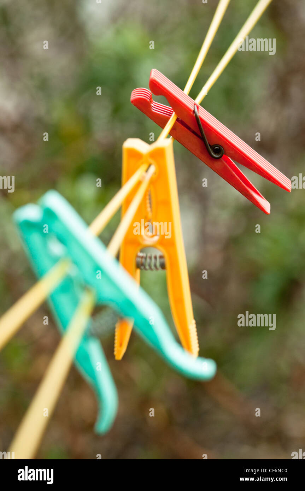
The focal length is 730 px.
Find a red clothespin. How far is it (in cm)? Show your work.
Pixel: (213, 137)
Edges: (138, 88), (289, 191)
Apparent size = √((289 - 138)² + (191 - 88)²) = 183 px
Physical size ≈ 6.8 cm
Depth = focal length × physical size / apparent size = 730 × 6.8 / 183 = 27.1 cm
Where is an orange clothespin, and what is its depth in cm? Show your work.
Pixel: (157, 236)
Edges: (147, 144), (187, 350)
Apparent size = √((187 - 147)² + (350 - 144)²) = 210 px
Physical size ≈ 7.6 cm
Depth = focal length × physical size / apparent size = 730 × 7.6 / 210 = 26.4 cm
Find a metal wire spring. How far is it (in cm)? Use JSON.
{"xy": [103, 322], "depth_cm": 21.6}
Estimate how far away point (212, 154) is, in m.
0.27
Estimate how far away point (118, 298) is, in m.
0.20
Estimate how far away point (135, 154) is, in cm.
26.3
